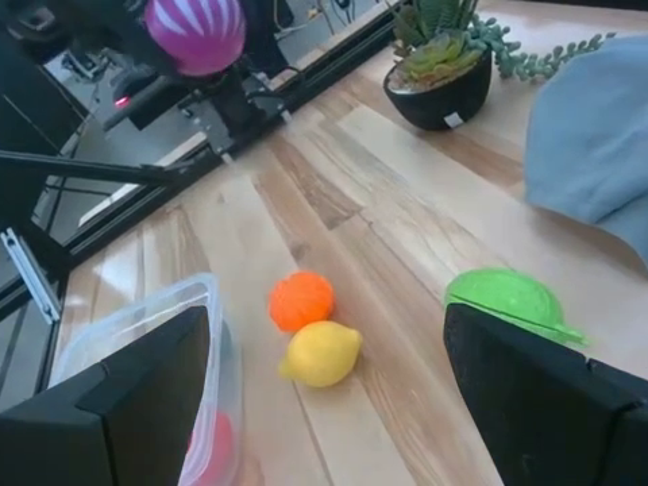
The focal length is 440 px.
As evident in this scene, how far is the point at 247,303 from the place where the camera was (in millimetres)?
416

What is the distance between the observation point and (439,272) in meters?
0.341

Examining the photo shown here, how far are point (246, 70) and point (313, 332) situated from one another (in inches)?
18.60

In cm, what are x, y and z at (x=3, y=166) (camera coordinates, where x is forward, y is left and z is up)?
(54.7, 42.7, 10.2)

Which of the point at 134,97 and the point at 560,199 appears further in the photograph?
the point at 134,97

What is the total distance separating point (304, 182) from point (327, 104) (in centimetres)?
16.9

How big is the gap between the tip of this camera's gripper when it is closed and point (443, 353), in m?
0.208

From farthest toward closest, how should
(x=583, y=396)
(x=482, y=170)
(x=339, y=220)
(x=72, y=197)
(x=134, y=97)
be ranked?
(x=134, y=97)
(x=72, y=197)
(x=339, y=220)
(x=482, y=170)
(x=583, y=396)

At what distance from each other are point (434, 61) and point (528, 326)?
0.261m

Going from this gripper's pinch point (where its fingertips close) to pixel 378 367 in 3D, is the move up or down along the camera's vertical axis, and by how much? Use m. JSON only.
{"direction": "down", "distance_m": 0.067}

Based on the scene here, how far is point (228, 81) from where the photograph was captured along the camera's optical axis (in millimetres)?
616

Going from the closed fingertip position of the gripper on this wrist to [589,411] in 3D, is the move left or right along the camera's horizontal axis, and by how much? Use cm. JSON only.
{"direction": "right", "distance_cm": 3.7}

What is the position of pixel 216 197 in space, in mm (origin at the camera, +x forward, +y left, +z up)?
(594, 148, 62)

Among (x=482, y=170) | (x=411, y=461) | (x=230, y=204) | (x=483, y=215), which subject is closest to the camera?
(x=411, y=461)

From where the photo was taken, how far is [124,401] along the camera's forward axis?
0.061m

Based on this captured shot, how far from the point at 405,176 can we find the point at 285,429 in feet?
0.846

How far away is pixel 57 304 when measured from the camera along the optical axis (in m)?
0.586

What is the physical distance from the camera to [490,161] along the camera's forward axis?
39.7cm

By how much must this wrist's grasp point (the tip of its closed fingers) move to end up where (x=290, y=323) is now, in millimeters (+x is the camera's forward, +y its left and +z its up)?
(232, 27, -43)

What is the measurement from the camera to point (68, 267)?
0.648m

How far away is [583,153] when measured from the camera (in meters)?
0.306

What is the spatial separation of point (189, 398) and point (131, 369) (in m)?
0.023

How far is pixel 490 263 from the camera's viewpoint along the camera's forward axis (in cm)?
32.6

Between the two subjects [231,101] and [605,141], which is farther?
[231,101]

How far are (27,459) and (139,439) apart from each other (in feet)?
0.086

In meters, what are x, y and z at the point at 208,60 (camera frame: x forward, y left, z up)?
(0.219, 0.059, 0.093)

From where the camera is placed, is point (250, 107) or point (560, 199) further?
point (250, 107)
